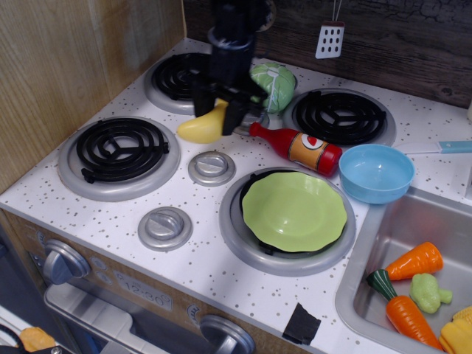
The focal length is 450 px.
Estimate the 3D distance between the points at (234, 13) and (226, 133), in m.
0.134
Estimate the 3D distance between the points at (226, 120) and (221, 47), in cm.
8.6
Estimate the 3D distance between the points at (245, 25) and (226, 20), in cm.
1.8
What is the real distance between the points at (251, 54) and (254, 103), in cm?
5.0
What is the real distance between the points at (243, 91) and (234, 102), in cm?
1.4
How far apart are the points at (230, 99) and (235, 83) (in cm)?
1.9
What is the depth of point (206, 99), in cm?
49.1
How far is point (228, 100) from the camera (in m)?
0.469
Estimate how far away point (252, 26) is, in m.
0.403
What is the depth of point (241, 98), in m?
0.457
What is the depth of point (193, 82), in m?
0.466
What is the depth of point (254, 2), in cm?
38.0
